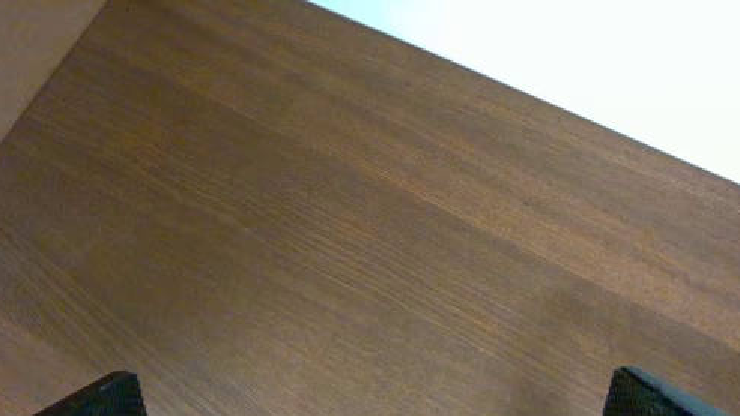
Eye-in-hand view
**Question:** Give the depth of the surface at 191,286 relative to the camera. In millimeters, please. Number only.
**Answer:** 451

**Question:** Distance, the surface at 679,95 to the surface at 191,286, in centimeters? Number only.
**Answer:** 45.7

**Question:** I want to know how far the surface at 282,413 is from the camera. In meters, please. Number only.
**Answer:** 0.414

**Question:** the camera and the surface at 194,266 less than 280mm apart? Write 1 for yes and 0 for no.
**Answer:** 0

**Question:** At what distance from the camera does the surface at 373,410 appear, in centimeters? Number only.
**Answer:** 41.1

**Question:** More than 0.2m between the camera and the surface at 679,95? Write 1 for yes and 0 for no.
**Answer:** 1

